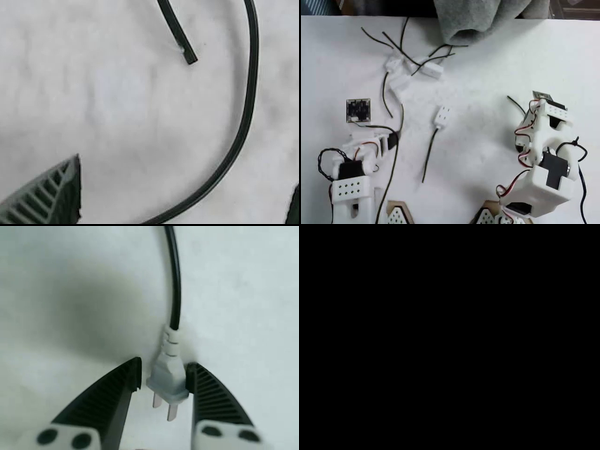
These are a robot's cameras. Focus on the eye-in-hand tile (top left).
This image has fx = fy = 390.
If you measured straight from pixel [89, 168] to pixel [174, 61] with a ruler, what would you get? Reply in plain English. 6.1 cm
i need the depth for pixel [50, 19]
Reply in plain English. It's roughly 18.2 cm from the lens.
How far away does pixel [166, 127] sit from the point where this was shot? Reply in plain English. It's about 17.3 cm away.
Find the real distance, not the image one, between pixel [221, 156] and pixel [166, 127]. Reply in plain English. About 2.6 cm, straight-line.
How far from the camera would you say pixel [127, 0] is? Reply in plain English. I'd estimate 18.5 cm.
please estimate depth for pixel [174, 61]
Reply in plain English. About 17.9 cm.
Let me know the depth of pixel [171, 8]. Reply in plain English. Roughly 18.2 cm from the viewpoint.
